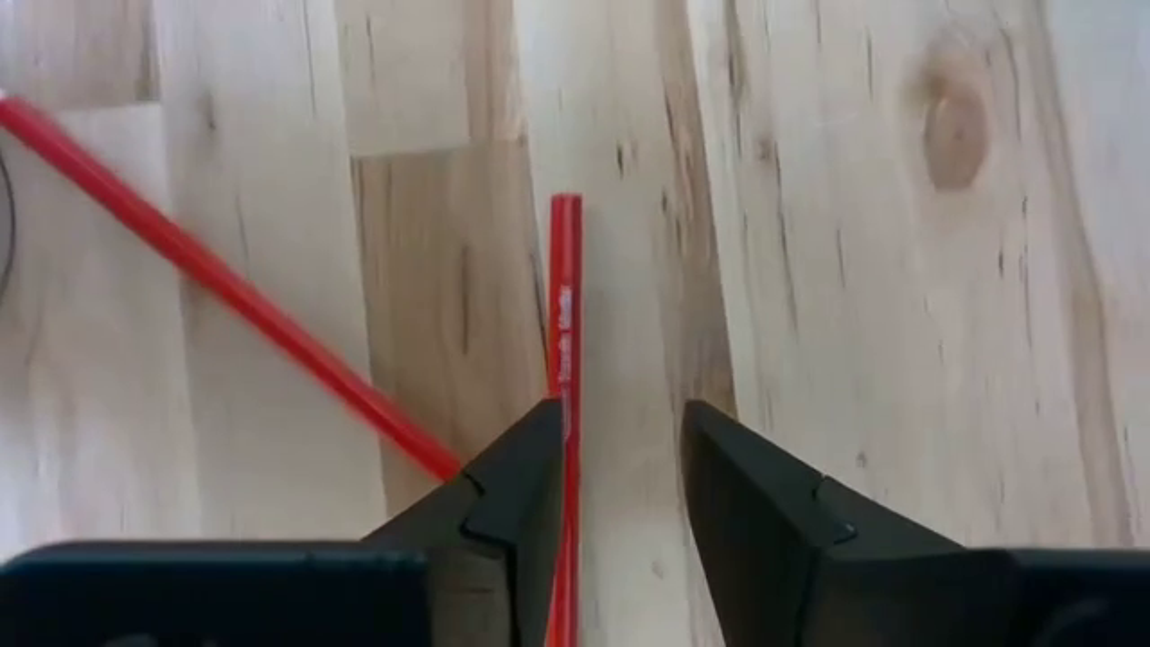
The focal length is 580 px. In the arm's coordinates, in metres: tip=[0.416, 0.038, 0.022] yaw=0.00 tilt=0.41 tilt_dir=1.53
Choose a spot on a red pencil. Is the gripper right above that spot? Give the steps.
Red pencil: pixel (565, 342)
Going straight down, the gripper lands at: (618, 415)
Offset right in the picture ≈ -0.013 m
Offset up in the picture ≈ 0.018 m
Picture right, in the arm's axes = (cos(yaw), sin(yaw)) = (cos(0.00), sin(0.00)) = (1.000, 0.000)
Picture up, in the arm's axes = (-sin(yaw), cos(yaw)) = (0.000, 1.000)
Move = offset right · picture right + offset up · picture up = -0.013 · (1.000, 0.000) + 0.018 · (0.000, 1.000) = (-0.013, 0.018) m
Target = tip + move = (0.416, 0.038) + (-0.013, 0.018) = (0.403, 0.056) m
Length of the move = √((-0.013)² + 0.018²) = 0.022 m
Lined up (within 0.02 m)? 0.022 ≥ 0.02, so no
